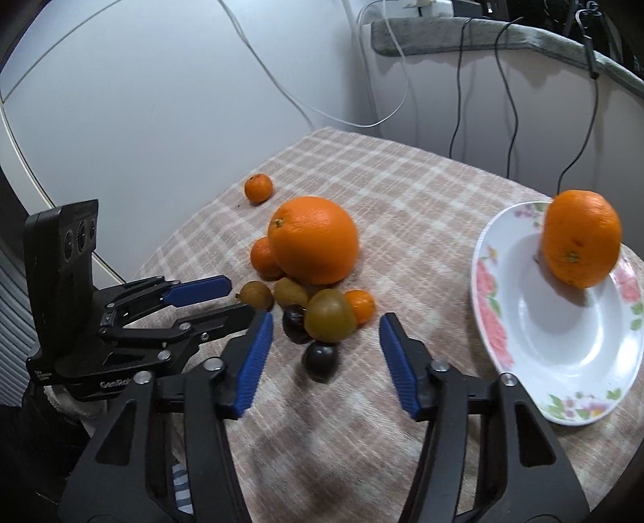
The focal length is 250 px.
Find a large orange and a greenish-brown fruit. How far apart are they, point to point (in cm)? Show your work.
Large orange: at (312, 233), depth ≈ 16.0 cm
Greenish-brown fruit: at (329, 318), depth ≈ 14.2 cm
Difference across the image ≈ 5.2 cm
Depth difference = 16.0 - 14.2 = 1.8 cm
Distance = √(difference across the image² + depth difference²) = √(5.2² + 1.8²) = 5.5 cm
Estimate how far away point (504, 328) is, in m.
0.118
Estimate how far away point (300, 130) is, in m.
0.421
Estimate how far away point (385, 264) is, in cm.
20.0
